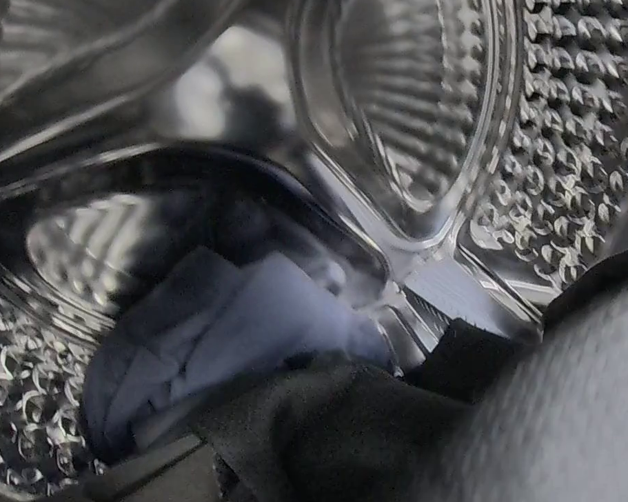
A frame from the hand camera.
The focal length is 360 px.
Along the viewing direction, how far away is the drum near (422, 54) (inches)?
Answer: 11.1
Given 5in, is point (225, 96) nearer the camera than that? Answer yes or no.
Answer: No
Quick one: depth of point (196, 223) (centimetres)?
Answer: 30.5
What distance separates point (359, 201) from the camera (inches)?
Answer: 12.5
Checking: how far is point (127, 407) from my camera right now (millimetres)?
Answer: 235
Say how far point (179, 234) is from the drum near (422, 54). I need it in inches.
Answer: 10.3
